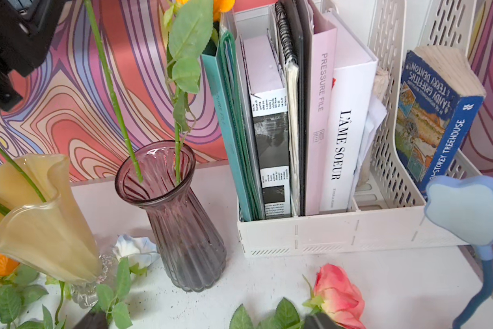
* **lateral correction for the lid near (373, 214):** no lid visible
